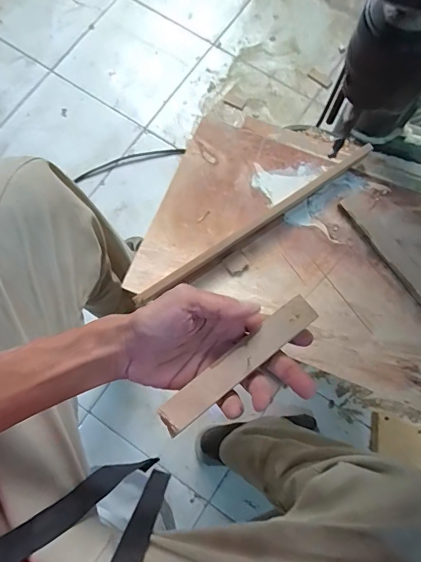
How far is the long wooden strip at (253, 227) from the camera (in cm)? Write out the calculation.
Edge pixels: (137, 304), (371, 150)
Physical size ≈ 32.4 cm
Size in the image = √((371 − 137)² + (304 − 150)²) = 280 px
Focal length ≈ 400 px
Depth = focal length × physical size ÷ size in the image = 400 × 32.4 ÷ 280 = 46.3 cm
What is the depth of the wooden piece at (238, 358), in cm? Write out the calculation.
Edge pixels: (164, 424), (308, 304)
Physical size ≈ 14.4 cm
Size in the image = √((308 − 164)² + (424 − 304)²) = 187 px
Depth = focal length × physical size ÷ size in the image = 400 × 14.4 ÷ 187 = 30.8 cm
